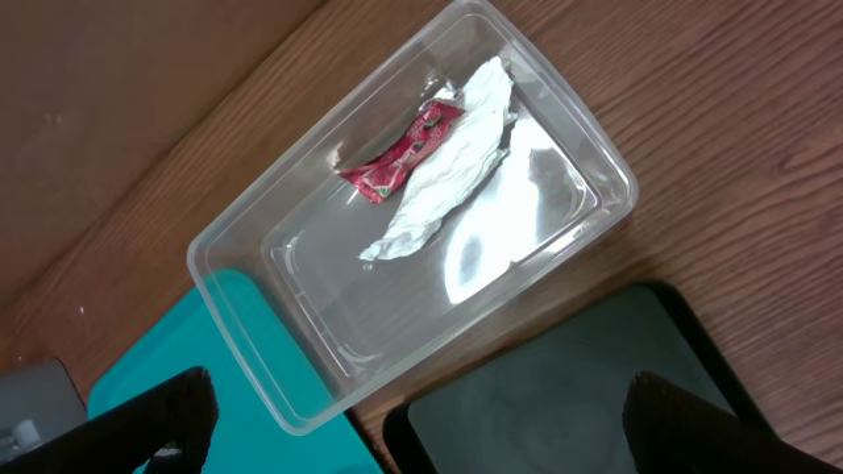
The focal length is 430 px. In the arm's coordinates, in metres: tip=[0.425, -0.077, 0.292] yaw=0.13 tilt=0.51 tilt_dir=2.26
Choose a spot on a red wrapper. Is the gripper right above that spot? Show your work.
Red wrapper: pixel (378, 177)
Where the gripper would land: (513, 273)
Offset right in the image ≈ -0.120 m
Offset up in the image ≈ 0.086 m
Image right, in the arm's axes = (cos(yaw), sin(yaw)) = (cos(0.13), sin(0.13)) = (0.992, 0.130)
Image up, in the arm's axes = (-sin(yaw), cos(yaw)) = (-0.130, 0.992)
Move = offset right × image right + offset up × image up = -0.120 × (0.992, 0.130) + 0.086 × (-0.130, 0.992) = (-0.130, 0.070) m
New position = tip + move = (0.425, -0.077) + (-0.130, 0.070) = (0.295, -0.007) m
Length of the move = √((-0.130)² + 0.070²) = 0.148 m
Lined up (within 0.02 m)? 0.148 ≥ 0.02, so no
